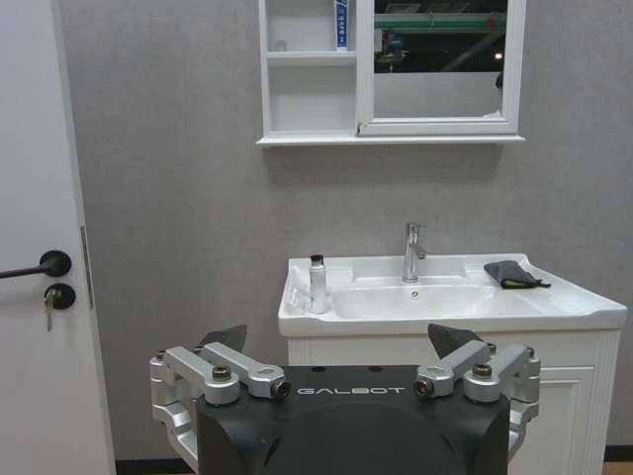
> Which has the larger depth value, the spot at pixel (49, 73) or the spot at pixel (543, 176)?
A. the spot at pixel (49, 73) B. the spot at pixel (543, 176)
B.
> Camera distance of the spot at pixel (388, 247)?
A. 0.12 m B. 0.60 m C. 1.31 m D. 0.27 m
C.
> How far away does the spot at pixel (229, 178) sit from the point where this was shot?
A. 1.27 m B. 2.04 m
A.
> How far is the spot at pixel (543, 176) away from the spot at pixel (33, 245)?
A. 1.41 m B. 0.16 m C. 0.68 m D. 0.33 m
A.
> How far off is the spot at pixel (33, 245) from whoever took this picture?
A. 0.72 m B. 0.40 m C. 1.28 m D. 2.30 m
A.
> Please verify whether the lens is less than 2 m from the spot at pixel (111, 378).
A. Yes B. No
A.
